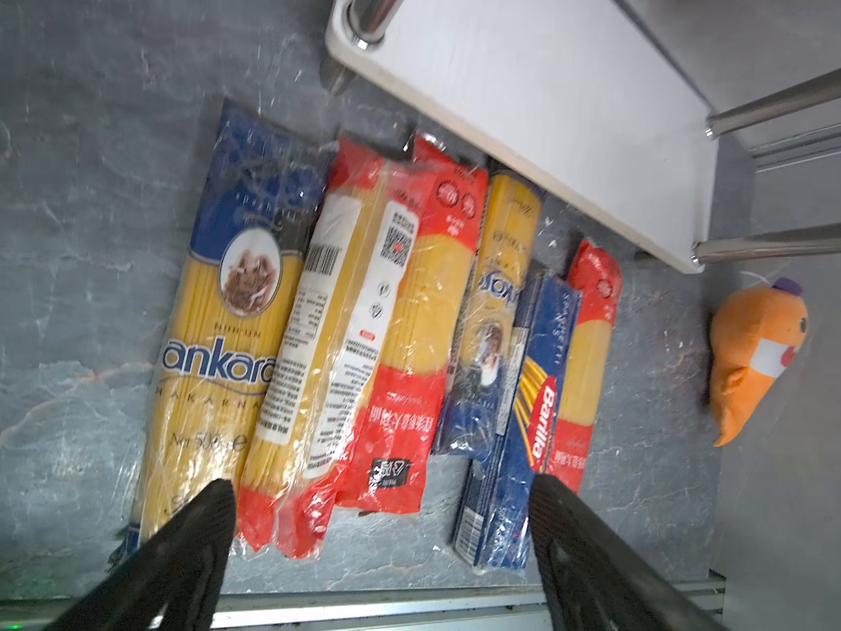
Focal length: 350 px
Q1. Which way should I jog the tool to line it up with the Barilla box at (x=492, y=542), left or right?
A1. Right

Q2. How far apart are the fingertips and the white label at (x=352, y=371) in inches?
A2. 6.2 inches

Q3. The Barilla box at (x=492, y=542): still ahead of the fingertips after they advance 3 inches in the direction they face? Yes or no?
A3. Yes

Q4. Should the gripper go up or down in the onboard camera view so it's aimed squarely at the Barilla box at (x=492, y=542)?
A4. Down

